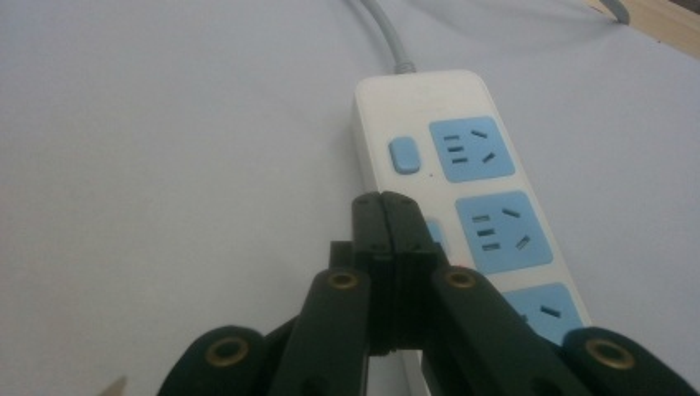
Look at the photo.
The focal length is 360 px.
breadth of the blue switch at pixel (x=402, y=146): 1.2 centimetres
point-to-point distance the power strip at pixel (x=436, y=152)–the blue switch at pixel (x=402, y=146): 1.7 centimetres
